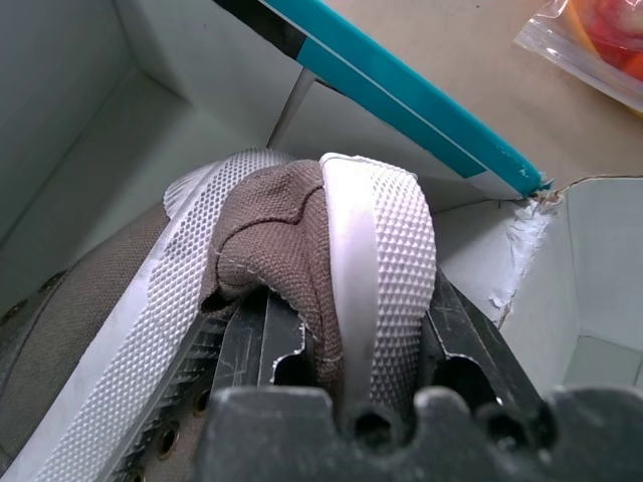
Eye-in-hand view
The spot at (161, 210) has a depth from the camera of 101 mm.
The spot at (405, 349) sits 66 mm from the camera.
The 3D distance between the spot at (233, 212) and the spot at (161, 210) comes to 30 mm.
